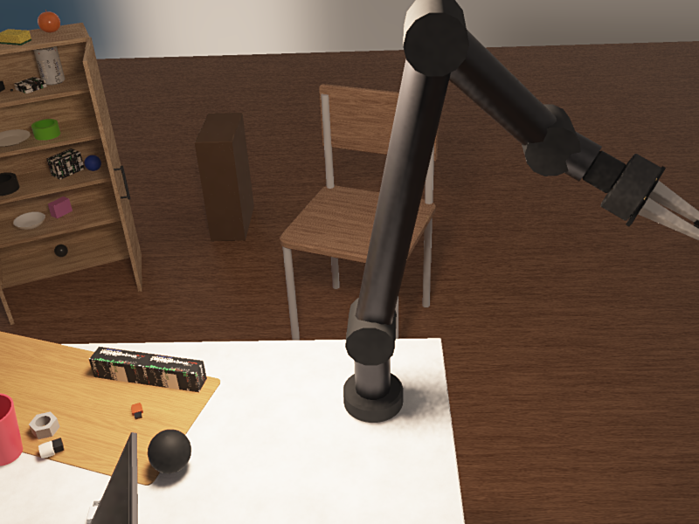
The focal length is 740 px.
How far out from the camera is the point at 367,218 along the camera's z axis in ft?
8.379

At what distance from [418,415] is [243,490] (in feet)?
1.027

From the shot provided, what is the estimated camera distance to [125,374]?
1316mm

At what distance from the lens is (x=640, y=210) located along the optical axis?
41.40 inches

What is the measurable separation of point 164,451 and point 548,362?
5.811 feet

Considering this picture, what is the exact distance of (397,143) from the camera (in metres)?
0.972

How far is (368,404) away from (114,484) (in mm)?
422

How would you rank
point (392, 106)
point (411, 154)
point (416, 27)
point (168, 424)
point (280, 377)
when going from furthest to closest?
point (392, 106) > point (280, 377) > point (168, 424) > point (411, 154) > point (416, 27)

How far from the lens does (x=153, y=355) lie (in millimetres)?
1319

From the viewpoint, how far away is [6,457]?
1.169m

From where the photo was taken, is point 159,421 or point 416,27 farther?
point 159,421

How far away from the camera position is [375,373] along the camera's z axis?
119.0 centimetres

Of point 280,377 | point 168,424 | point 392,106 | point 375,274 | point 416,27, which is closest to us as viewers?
point 416,27

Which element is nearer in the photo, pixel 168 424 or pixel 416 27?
pixel 416 27

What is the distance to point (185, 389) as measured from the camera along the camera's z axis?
1301 millimetres

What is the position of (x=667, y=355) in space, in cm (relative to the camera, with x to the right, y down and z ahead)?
(111.7, 32.6, 260.3)

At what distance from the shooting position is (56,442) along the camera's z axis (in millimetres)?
1192

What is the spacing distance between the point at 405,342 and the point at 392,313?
0.267 meters

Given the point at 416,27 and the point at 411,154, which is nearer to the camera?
the point at 416,27

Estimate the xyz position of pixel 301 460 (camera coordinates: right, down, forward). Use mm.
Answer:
(-76, 313, 1167)

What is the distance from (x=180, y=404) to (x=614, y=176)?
793 millimetres

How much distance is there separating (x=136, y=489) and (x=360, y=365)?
42.1cm

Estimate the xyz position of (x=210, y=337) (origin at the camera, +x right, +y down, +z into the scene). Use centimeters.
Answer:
(-52.1, 28.3, 277.5)
